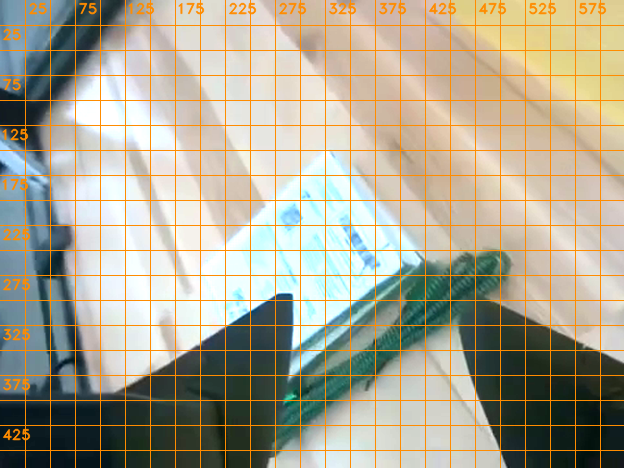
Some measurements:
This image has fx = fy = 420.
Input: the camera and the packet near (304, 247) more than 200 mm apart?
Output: yes
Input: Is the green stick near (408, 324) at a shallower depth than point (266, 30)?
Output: yes
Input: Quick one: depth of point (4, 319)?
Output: about 502 mm
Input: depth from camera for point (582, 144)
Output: about 197 mm
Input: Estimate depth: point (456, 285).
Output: about 199 mm
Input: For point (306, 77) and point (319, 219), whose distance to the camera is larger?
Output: point (306, 77)
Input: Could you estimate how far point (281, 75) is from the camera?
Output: about 331 mm
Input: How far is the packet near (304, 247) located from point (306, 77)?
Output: about 147 mm
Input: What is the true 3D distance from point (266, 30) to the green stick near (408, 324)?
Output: about 272 mm
